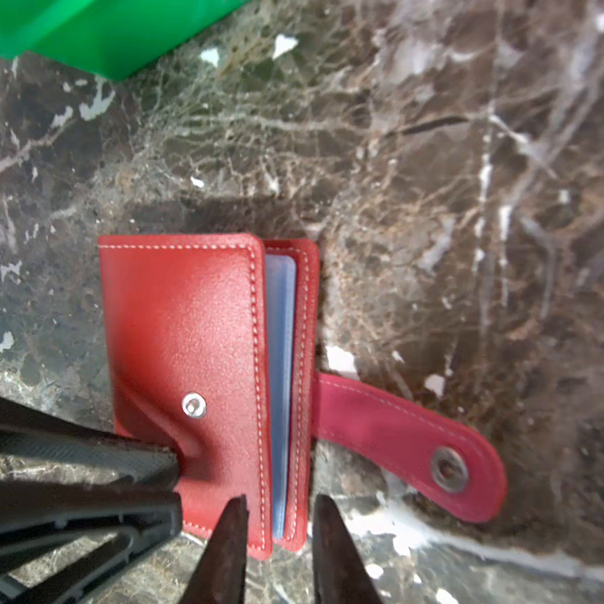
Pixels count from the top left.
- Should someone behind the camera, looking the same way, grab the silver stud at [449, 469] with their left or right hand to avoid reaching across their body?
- right
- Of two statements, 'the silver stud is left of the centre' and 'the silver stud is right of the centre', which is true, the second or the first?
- the second
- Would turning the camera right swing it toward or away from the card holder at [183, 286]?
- away from
